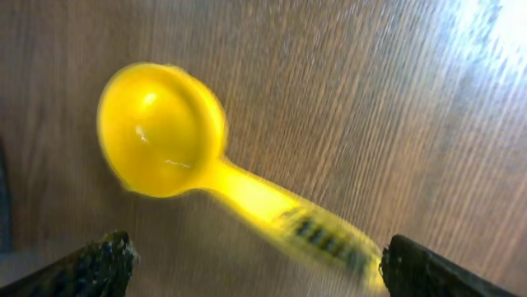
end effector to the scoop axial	8.1 cm.
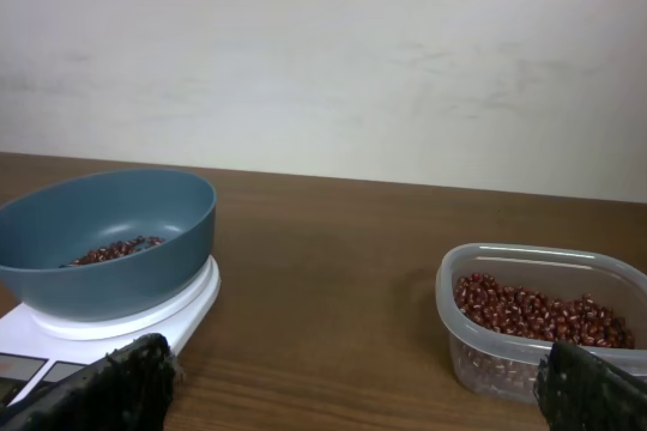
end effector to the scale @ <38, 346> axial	14.8 cm.
